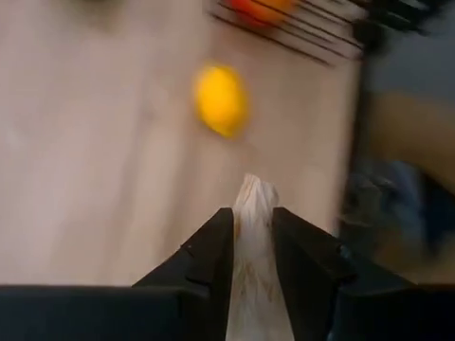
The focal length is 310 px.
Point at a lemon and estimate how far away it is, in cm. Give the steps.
Position in the image: (219, 91)
Opposite edges: (218, 65), (223, 136)
Apparent size = sqrt((223 - 218)^2 + (136 - 65)^2) = 71 px
Physical size: about 6.7 cm
Distance from the camera = focal length * physical size / apparent size = 310 * 6.7 / 71 = 29.3 cm
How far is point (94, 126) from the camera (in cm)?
29.6
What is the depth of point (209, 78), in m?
0.289
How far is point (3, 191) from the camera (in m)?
0.271
